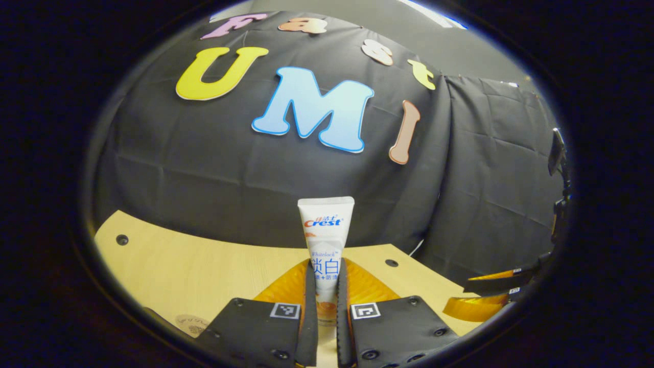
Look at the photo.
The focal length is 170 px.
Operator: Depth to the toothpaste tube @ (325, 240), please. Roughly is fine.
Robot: 0.10 m
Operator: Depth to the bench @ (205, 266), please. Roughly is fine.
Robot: 0.28 m
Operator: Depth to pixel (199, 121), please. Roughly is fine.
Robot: 0.39 m
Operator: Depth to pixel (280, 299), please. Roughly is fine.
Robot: 0.07 m
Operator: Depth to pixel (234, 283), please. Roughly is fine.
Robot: 0.27 m
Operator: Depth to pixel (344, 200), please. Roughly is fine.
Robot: 0.10 m
